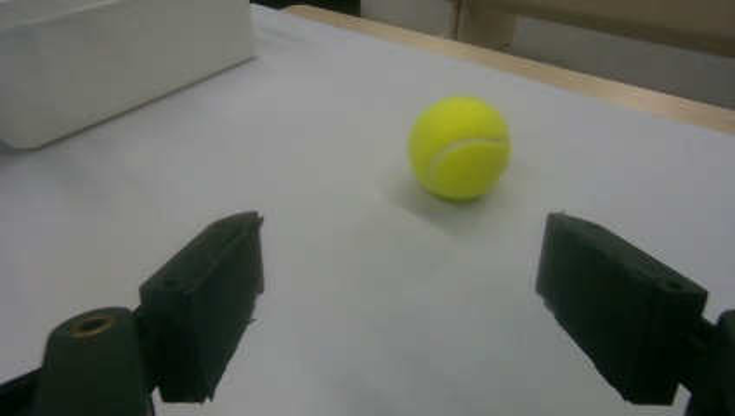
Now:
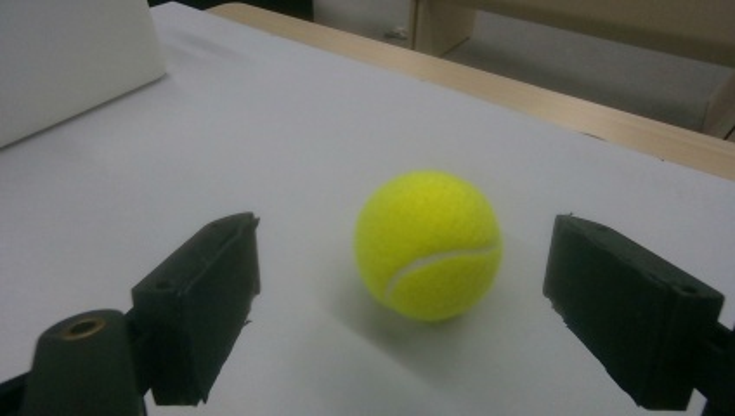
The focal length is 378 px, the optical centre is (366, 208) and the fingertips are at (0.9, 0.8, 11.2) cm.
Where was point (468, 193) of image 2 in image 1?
[488, 106]
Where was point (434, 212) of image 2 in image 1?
[463, 114]
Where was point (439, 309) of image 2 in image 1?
[464, 180]
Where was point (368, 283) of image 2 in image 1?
[415, 171]
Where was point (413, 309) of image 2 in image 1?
[447, 182]
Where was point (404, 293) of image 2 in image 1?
[442, 168]
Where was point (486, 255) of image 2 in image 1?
[497, 145]
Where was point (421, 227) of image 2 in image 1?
[455, 123]
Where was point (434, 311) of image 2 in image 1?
[460, 182]
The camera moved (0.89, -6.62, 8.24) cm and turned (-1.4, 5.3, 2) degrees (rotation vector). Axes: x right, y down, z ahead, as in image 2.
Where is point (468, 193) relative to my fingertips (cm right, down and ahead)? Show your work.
Same point in image 1: (488, 106)
Lens distortion: small
Without the rotation = (488, 106) rotated by (1.4, -5.3, -2) degrees = (447, 95)
Disparity in y = 95 - 193 = -98 px
Pixels from centre = 95 - 208 = -113 px
Depth = (focal length * move down - pixels from centre * move ahead) / disparity = (378 * (-6.62) - (-113) * 8.24) / (-98) = (-2502.36 - (-931.12)) / (-98) = -1571.24 / (-98) = 16.0 cm
Right of the camera = (x - centre x) * depth / focal length = (468 - 366) * 16.0 / 378 = 4.3 cm
Down from the camera = (y - centre y) * depth / focal length = (193 - 208) * 16.0 / 378 = -0.6 cm
Offset = (right, down, depth) - fingertips = (4.3, -0.6, 16.0) - (0.9, 0.8, 11.2) = (3.4, -1.4, 4.8) cm
Would the fingertips close on that exact spot? no
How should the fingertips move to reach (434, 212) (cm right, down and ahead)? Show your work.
Same point in image 1: (463, 114)
Lens distortion: small
Without the rotation = (463, 114) rotated by (1.4, -5.3, -2) degrees = (424, 103)
Disparity in y = 103 - 212 = -109 px
Pixels from centre = 103 - 208 = -105 px
Depth = (focal length * move down - pixels from centre * move ahead) / disparity = (378 * (-6.62) - (-105) * 8.24) / (-109) = (-2502.36 - (-865.2)) / (-109) = -1637.16 / (-109) = 15.0 cm
Right of the camera = (x - centre x) * depth / focal length = (434 - 366) * 15.0 / 378 = 2.7 cm
Down from the camera = (y - centre y) * depth / focal length = (212 - 208) * 15.0 / 378 = 0.2 cm
Offset = (right, down, depth) - fingertips = (2.7, 0.2, 15.0) - (0.9, 0.8, 11.2) = (1.8, -0.6, 3.8) cm
Would the fingertips close on that exact spot? no
